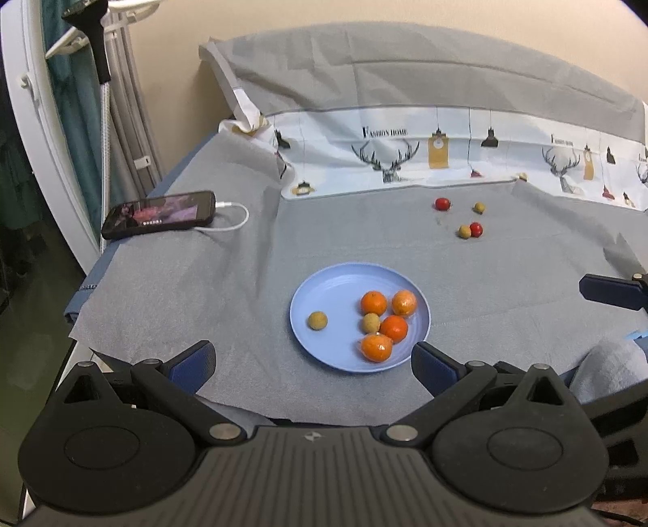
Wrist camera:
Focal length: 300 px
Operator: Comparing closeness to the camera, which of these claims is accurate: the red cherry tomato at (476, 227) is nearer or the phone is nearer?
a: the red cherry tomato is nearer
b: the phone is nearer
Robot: b
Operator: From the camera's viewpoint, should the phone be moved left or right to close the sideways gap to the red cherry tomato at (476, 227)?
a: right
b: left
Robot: a
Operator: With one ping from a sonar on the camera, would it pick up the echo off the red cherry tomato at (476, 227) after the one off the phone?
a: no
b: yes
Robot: b
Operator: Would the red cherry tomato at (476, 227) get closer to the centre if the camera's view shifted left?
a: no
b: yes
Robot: a
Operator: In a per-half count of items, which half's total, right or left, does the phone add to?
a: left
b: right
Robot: a
